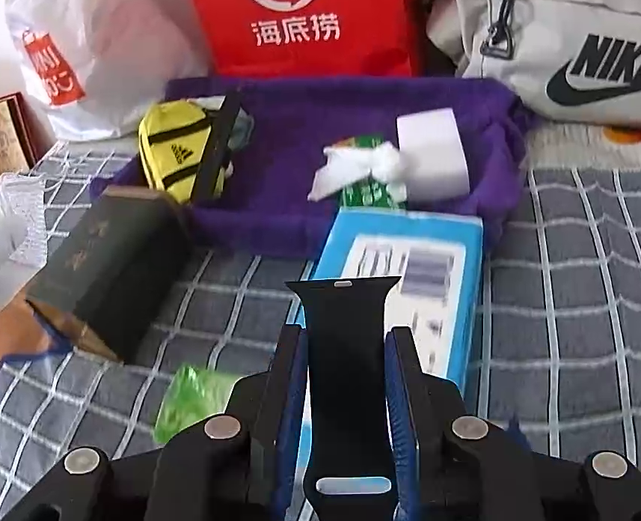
How far apart, point to point, are the white sponge block at [431, 147] and the spot at pixel [161, 55]? (Unit: cm) ~33.0 cm.
What's the z-distance of the spot at pixel [153, 337] from the camera? (Unit: cm) ~32.1 cm.
Give me the range from the camera to the purple towel tray at [292, 155]. (Unit: cm) ~42.7 cm.
How far is the black rubber watch strap at [346, 387] from the purple towel tray at [292, 155]? (Unit: cm) ~34.3 cm.
If I'm looking through this camera, how far away is the black rubber watch strap at [346, 387]? (Unit: cm) ~11.2 cm.
the depth at the yellow pouch at [176, 151]? (Unit: cm) ~39.3 cm.
